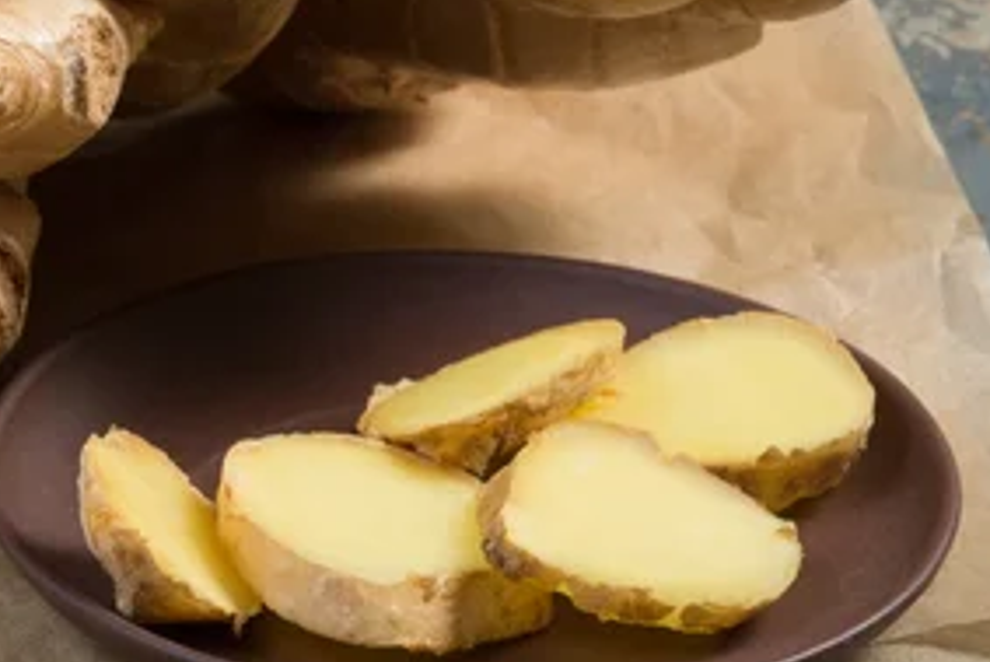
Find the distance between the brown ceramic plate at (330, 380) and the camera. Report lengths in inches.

24 inches

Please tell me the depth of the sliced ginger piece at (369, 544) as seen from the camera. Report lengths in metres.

0.54 metres

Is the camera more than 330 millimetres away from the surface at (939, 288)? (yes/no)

Yes

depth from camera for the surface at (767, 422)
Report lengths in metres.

0.56 metres

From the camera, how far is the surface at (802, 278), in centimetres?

64 centimetres

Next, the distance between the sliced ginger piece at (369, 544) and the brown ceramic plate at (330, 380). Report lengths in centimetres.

7 centimetres

